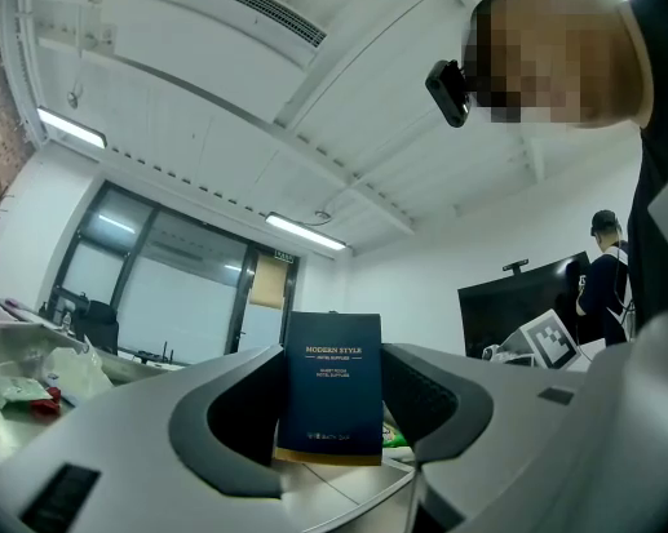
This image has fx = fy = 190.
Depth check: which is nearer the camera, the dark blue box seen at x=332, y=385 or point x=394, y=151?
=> Closer: the dark blue box seen at x=332, y=385
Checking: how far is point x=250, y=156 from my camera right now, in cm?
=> About 189.1 cm.
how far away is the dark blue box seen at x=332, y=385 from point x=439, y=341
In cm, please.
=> About 279.1 cm, straight-line.
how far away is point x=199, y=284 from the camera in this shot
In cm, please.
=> It's roughly 255.5 cm from the lens.
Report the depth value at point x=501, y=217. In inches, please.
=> About 80.9 in.
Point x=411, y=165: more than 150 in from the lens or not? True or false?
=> false
